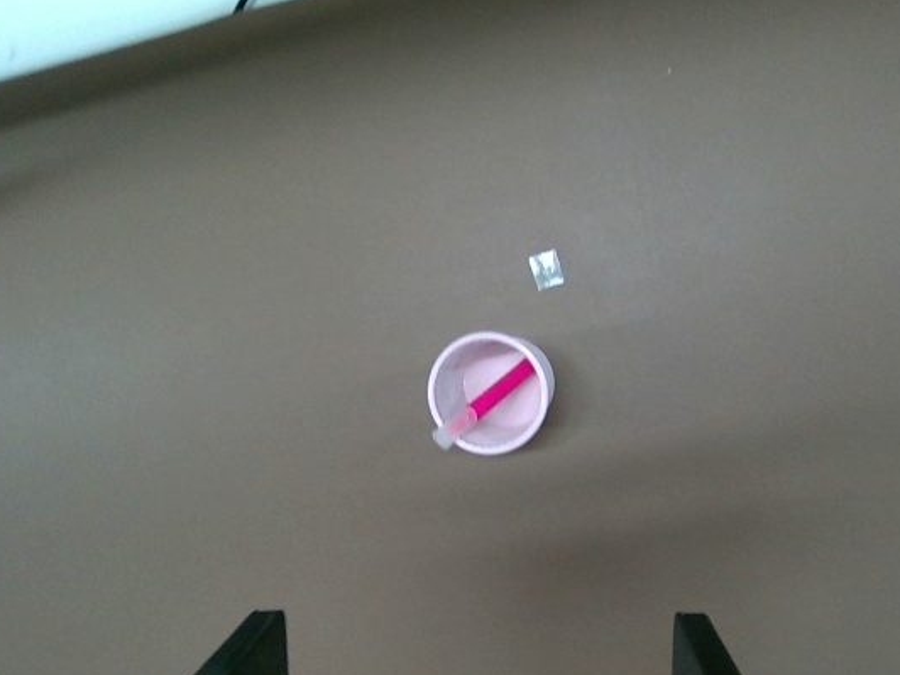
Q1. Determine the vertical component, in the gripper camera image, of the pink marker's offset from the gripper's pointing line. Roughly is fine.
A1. 13 millimetres up

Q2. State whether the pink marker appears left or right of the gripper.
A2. left

